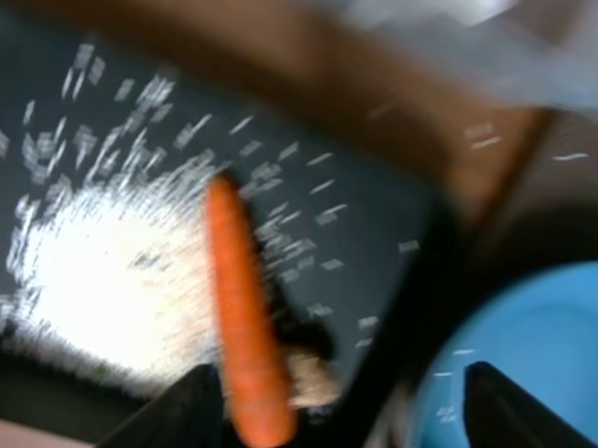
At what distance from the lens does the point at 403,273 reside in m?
0.263

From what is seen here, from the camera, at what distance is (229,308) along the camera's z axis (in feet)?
0.757

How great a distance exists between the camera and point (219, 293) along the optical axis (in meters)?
0.233

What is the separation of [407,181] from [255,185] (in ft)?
0.278

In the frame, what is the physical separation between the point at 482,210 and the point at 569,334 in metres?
0.103

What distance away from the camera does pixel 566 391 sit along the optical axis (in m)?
0.281

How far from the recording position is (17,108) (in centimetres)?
23.9

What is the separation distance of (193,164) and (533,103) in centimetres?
19.4

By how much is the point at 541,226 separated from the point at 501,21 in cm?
12.1

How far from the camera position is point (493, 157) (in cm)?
25.4

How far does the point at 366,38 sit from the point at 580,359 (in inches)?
9.56

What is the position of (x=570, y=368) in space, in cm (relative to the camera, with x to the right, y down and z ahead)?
(17.9, 9.5, 27.8)

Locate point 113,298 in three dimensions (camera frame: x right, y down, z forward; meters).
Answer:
(-0.102, 0.041, 0.259)

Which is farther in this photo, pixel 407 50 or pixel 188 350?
pixel 188 350

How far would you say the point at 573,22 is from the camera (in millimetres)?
238

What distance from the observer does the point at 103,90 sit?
23.8 cm

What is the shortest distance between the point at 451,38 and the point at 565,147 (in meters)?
0.094

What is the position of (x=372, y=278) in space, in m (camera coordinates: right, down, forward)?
(0.044, 0.032, 0.263)

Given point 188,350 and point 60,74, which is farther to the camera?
point 188,350

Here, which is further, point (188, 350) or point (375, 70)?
point (188, 350)

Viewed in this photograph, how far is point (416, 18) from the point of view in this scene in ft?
0.762
